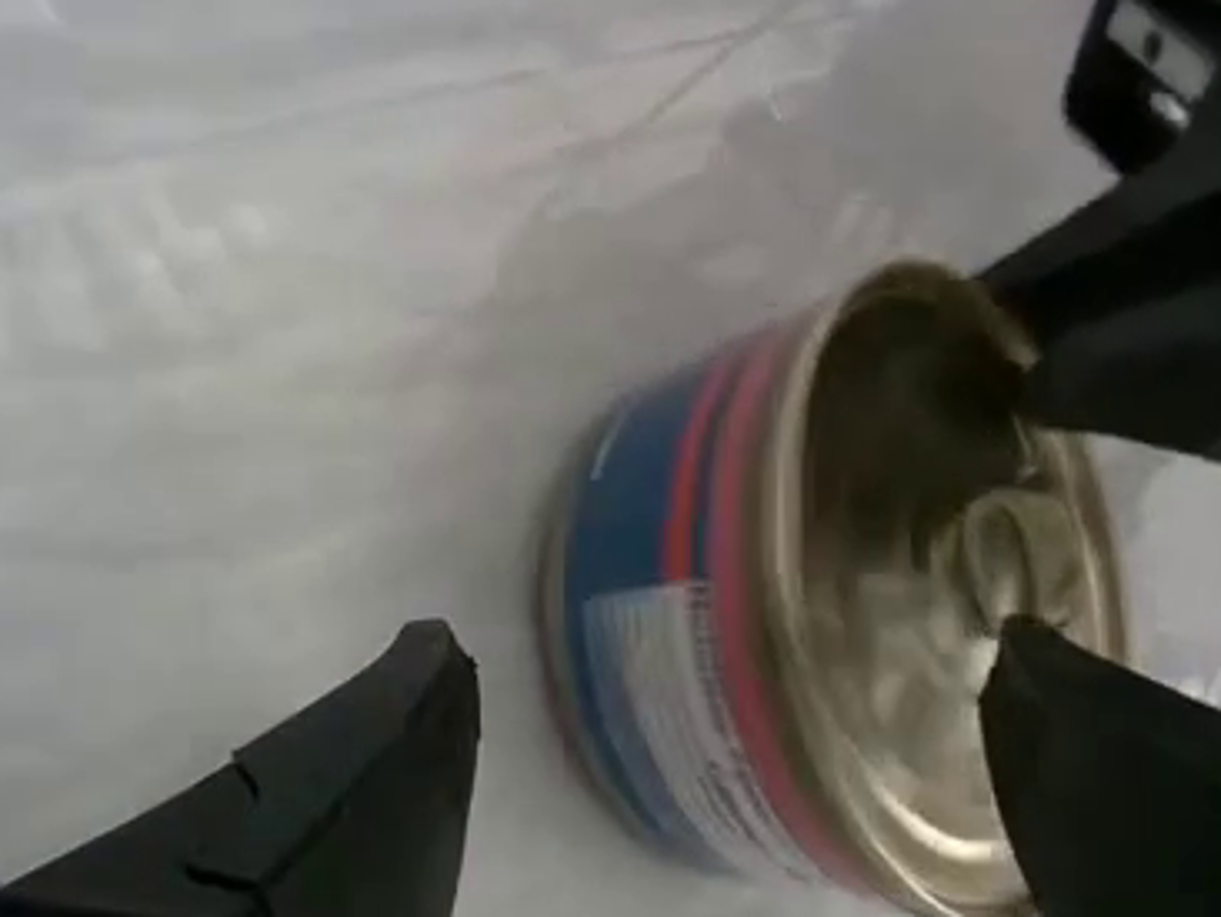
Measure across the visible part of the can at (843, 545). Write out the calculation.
Physical size ≈ 8.1 cm
Edge pixels: (773, 875), (905, 262)
Apparent size = √((905 − 773)² + (875 − 262)²) = 627 px
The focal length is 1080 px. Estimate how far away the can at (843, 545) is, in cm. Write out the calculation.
Distance = focal length × physical size ÷ apparent size = 1080 × 8.1 ÷ 627 = 14.0 cm
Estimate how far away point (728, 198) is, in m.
0.192
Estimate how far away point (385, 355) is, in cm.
13.9
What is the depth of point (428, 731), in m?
0.085
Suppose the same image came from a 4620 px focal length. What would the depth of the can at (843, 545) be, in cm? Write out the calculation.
Distance = focal length × physical size ÷ apparent size = 4620 × 8.1 ÷ 627 = 59.7 cm
